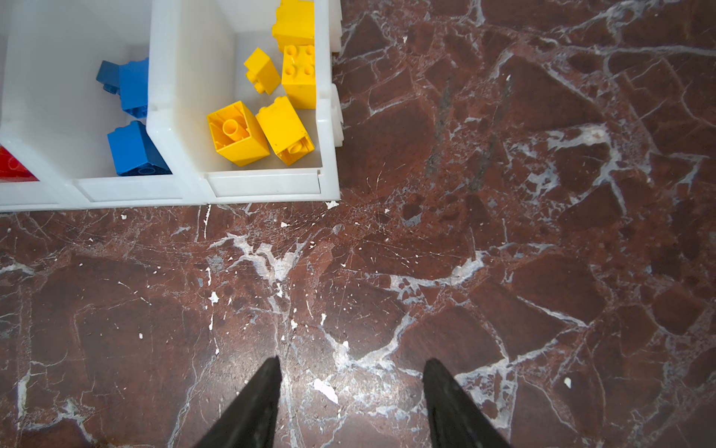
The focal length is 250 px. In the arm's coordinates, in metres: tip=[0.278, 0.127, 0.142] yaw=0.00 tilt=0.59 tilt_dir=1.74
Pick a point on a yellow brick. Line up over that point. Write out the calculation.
Yellow brick: at (277, 117)
Where the gripper would land: (368, 303)
Error right in the image ~ -0.076 m
Error up in the image ~ 0.148 m
Image right, in the arm's axes = (cos(yaw), sin(yaw)) = (cos(0.00), sin(0.00)) = (1.000, 0.000)
Image up, in the arm's axes = (-sin(yaw), cos(yaw)) = (0.000, 1.000)
Move = error right * image right + error up * image up = -0.076 * (1.000, 0.000) + 0.148 * (0.000, 1.000) = (-0.076, 0.148) m
Goal = tip + move = (0.278, 0.127) + (-0.076, 0.148) = (0.202, 0.275) m
Distance to move = sqrt((-0.076)**2 + 0.148**2) = 0.166 m
Already lined up (within 0.02 m)? 0.166 >= 0.02, so no
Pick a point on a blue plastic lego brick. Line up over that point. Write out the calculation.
Blue plastic lego brick: at (135, 154)
Where the gripper would land: (368, 303)
Error right in the image ~ -0.207 m
Error up in the image ~ 0.121 m
Image right, in the arm's axes = (cos(yaw), sin(yaw)) = (cos(0.00), sin(0.00)) = (1.000, 0.000)
Image up, in the arm's axes = (-sin(yaw), cos(yaw)) = (0.000, 1.000)
Move = error right * image right + error up * image up = -0.207 * (1.000, 0.000) + 0.121 * (0.000, 1.000) = (-0.207, 0.121) m
Goal = tip + move = (0.278, 0.127) + (-0.207, 0.121) = (0.071, 0.248) m
Distance to move = sqrt((-0.207)**2 + 0.121**2) = 0.240 m
Already lined up (within 0.02 m)? 0.240 >= 0.02, so no
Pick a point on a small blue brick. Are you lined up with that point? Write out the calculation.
Small blue brick: at (108, 75)
Where the gripper would land: (368, 303)
Error right in the image ~ -0.241 m
Error up in the image ~ 0.193 m
Image right, in the arm's axes = (cos(yaw), sin(yaw)) = (cos(0.00), sin(0.00)) = (1.000, 0.000)
Image up, in the arm's axes = (-sin(yaw), cos(yaw)) = (0.000, 1.000)
Move = error right * image right + error up * image up = -0.241 * (1.000, 0.000) + 0.193 * (0.000, 1.000) = (-0.241, 0.193) m
Goal = tip + move = (0.278, 0.127) + (-0.241, 0.193) = (0.037, 0.320) m
Distance to move = sqrt((-0.241)**2 + 0.193**2) = 0.309 m
Lined up (within 0.02 m)? 0.309 >= 0.02, so no
